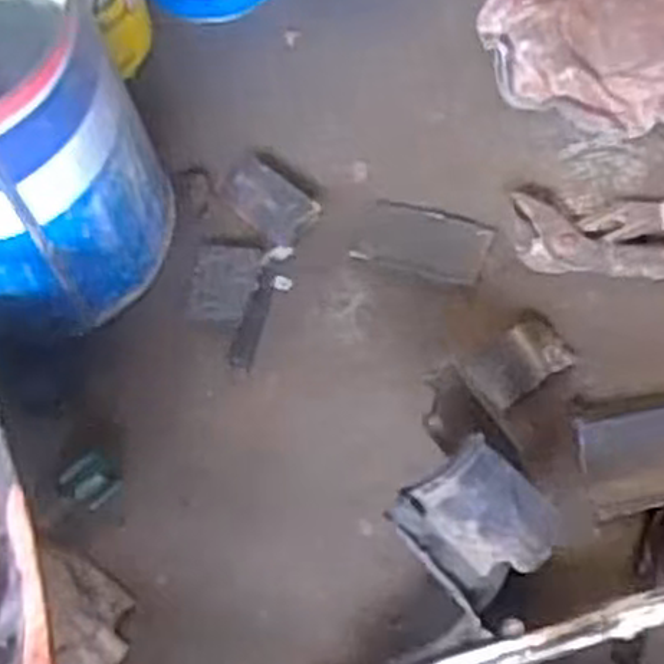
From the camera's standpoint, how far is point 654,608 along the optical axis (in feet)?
1.565

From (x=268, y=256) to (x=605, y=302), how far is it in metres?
0.201

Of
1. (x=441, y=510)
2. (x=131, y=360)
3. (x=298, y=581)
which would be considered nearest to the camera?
(x=441, y=510)

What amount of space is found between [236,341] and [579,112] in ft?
0.831

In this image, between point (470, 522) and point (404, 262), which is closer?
point (470, 522)

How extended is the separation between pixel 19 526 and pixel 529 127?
1.396 feet

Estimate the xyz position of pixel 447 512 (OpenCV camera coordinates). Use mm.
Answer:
(53, 82, 480)

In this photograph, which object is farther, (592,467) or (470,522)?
(592,467)

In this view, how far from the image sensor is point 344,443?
1.970ft

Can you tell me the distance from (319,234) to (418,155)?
0.081m

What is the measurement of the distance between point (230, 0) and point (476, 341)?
284mm

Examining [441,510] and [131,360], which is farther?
[131,360]

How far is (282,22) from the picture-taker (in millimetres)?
730

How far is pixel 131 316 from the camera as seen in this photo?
0.633 metres

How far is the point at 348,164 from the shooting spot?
2.238 ft

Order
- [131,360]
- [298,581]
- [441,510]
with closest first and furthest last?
1. [441,510]
2. [298,581]
3. [131,360]

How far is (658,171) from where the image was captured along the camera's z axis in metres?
0.664

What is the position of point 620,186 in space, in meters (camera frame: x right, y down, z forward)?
(0.176, -0.088, 0.662)

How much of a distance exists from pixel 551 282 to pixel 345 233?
0.126 meters

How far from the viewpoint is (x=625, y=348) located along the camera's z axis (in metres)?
0.610

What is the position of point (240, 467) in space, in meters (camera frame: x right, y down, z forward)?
(-0.051, 0.077, 0.599)

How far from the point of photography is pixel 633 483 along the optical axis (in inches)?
22.24

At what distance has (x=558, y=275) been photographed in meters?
0.627
